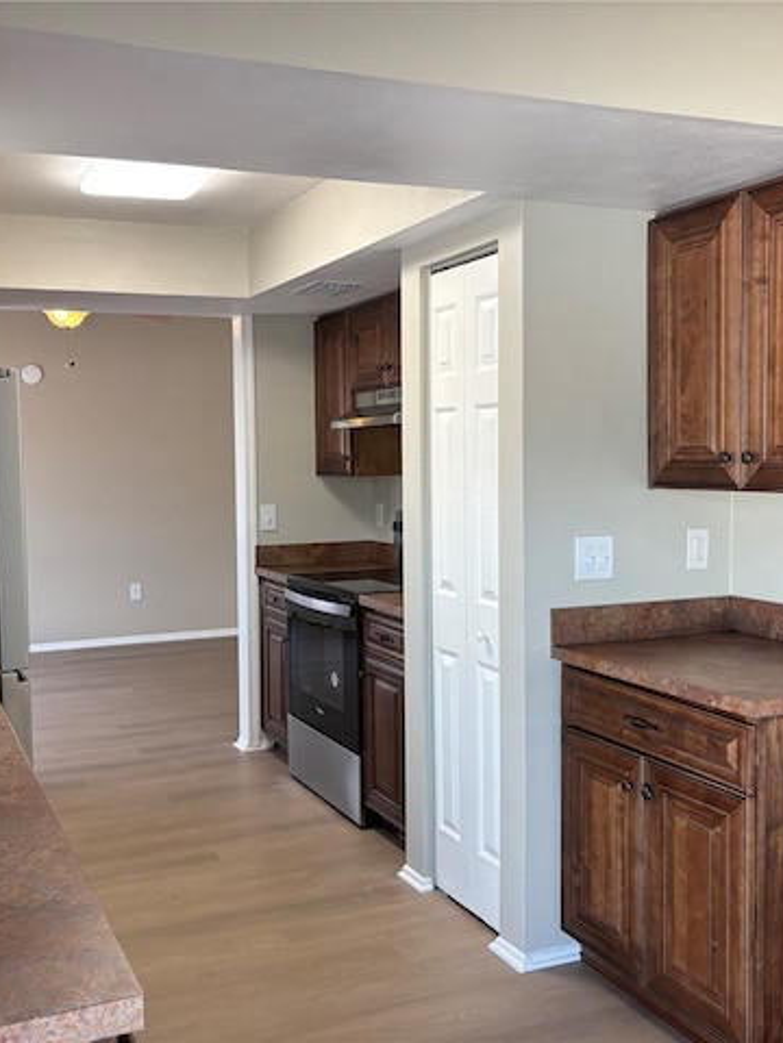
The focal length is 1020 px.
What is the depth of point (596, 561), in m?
2.896
